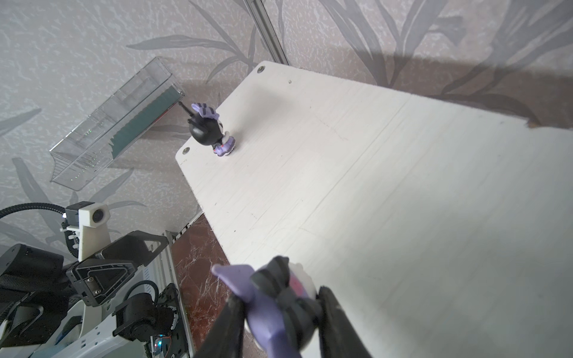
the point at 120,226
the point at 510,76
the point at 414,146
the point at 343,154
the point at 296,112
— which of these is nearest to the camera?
the point at 414,146

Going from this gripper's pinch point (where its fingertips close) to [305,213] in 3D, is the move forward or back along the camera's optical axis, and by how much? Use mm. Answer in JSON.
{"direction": "forward", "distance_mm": 65}

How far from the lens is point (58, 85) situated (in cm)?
46.6

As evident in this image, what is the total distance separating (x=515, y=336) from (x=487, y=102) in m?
0.373

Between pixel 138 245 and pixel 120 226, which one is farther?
pixel 120 226

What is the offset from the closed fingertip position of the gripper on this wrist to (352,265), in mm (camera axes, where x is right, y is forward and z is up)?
(47, 33, 0)

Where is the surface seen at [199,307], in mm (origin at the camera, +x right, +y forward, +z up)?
(-224, 568, -336)

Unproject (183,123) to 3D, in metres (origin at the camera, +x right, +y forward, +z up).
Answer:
(-0.309, 0.653, 0.171)

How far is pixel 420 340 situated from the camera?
0.098 metres

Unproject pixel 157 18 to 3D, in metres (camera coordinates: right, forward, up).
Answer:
(-0.304, 0.502, 0.378)

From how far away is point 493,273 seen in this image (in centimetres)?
9.7

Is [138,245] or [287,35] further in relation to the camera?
[287,35]

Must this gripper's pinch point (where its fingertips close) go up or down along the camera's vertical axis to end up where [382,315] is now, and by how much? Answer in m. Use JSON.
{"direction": "down", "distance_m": 0.018}

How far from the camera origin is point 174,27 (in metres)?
0.527

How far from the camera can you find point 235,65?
650mm

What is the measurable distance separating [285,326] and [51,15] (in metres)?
0.689

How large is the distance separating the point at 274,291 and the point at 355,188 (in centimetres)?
9.9

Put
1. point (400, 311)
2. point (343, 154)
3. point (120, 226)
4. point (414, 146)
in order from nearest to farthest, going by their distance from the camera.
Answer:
point (400, 311)
point (414, 146)
point (343, 154)
point (120, 226)

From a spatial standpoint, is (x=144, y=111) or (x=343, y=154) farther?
(x=144, y=111)

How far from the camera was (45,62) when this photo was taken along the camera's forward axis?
17.27 inches

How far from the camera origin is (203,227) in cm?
71.6

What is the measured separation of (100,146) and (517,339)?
0.737 meters

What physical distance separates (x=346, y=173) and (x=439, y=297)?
88mm

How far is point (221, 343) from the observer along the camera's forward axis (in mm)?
62

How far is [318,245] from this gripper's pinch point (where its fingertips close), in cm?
5.6

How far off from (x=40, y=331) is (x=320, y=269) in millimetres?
508

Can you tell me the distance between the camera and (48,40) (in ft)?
1.402
